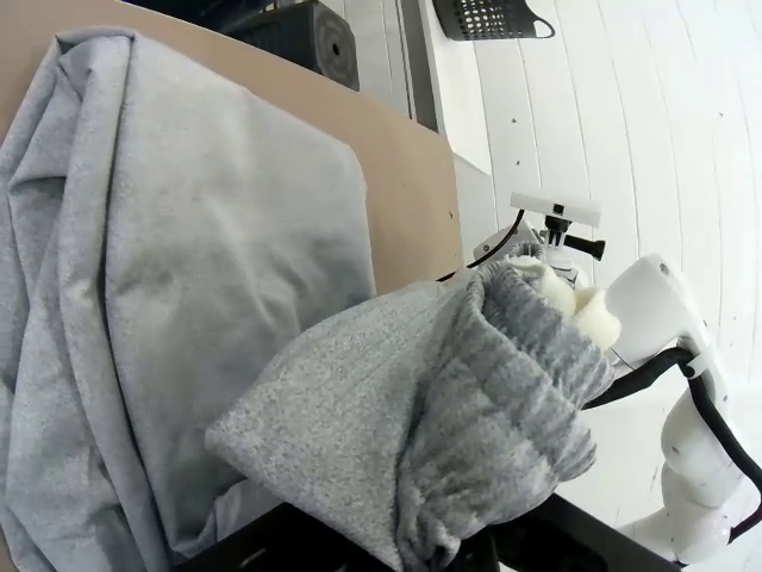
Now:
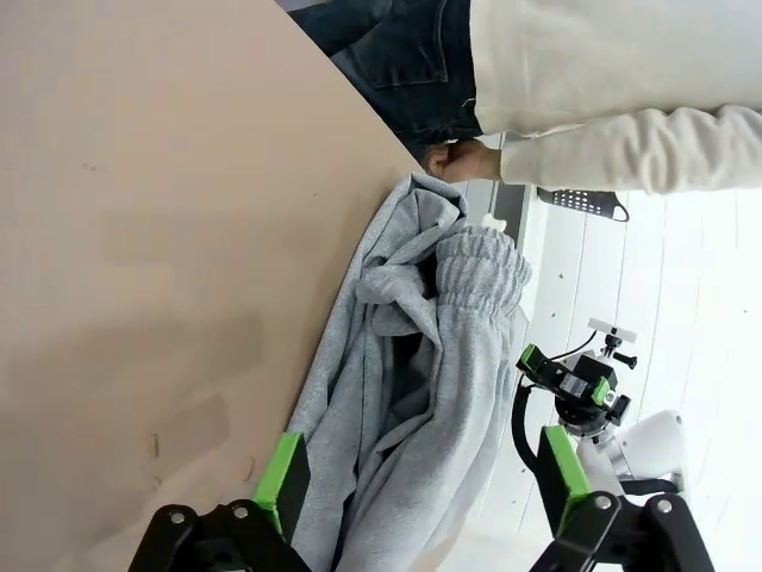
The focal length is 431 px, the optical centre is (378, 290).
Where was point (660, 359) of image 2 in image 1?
[644, 182]
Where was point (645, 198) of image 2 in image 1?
[580, 20]
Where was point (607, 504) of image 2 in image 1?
on the gripper
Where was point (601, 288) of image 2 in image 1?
[560, 123]
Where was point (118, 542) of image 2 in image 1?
out of view
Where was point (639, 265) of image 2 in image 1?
[594, 89]
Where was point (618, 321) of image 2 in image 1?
[588, 152]
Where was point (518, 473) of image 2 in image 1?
hidden
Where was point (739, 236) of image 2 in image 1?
[693, 39]
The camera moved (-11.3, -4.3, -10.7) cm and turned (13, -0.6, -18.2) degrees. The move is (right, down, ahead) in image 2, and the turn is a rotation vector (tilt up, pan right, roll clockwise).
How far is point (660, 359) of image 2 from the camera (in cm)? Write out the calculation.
Same point in image 1: (644, 182)
Lens distortion: too large to triangulate
Depth: about 157.3 cm
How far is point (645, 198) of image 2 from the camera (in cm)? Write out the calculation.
Same point in image 1: (580, 20)
Lens distortion: too large to triangulate
Depth: about 163.7 cm
